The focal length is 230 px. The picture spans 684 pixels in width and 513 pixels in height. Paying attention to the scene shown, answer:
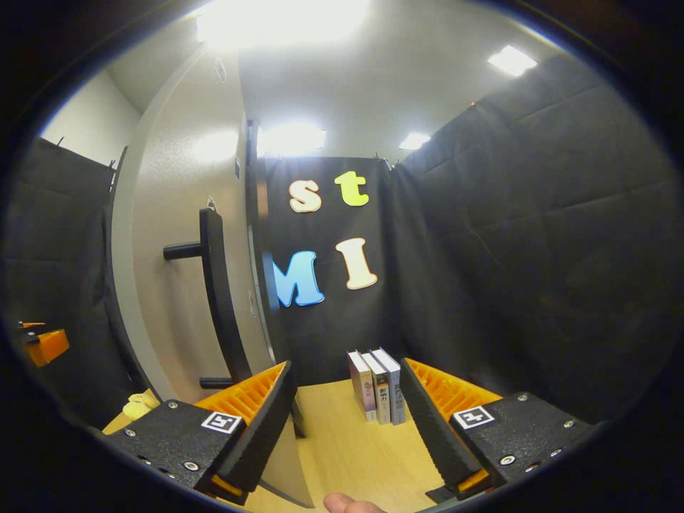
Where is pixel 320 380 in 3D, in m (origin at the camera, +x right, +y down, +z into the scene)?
(-0.101, 0.666, 0.931)

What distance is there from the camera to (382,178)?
143.0cm

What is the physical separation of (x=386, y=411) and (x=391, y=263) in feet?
2.85

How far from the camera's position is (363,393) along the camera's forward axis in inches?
19.23

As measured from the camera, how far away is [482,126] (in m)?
0.64

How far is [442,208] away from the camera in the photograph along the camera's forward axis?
945 mm

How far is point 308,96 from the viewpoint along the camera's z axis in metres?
1.98

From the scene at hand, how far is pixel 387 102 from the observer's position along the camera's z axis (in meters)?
2.13

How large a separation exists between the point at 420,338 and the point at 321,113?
2879 mm

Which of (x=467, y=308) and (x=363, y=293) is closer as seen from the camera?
(x=467, y=308)

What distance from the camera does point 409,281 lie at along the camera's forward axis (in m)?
1.10

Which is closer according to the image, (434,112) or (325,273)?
(325,273)

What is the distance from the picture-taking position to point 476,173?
0.73 metres

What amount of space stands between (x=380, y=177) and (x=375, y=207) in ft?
0.94

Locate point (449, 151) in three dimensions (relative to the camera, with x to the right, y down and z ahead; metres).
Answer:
(0.489, -0.550, 0.854)

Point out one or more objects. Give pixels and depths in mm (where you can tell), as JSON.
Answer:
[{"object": "books", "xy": [376, 385], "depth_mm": 462}, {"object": "cabinet door", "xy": [185, 271]}, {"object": "handle", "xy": [217, 299]}]

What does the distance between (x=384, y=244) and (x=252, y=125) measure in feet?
3.23

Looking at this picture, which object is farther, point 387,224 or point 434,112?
point 434,112
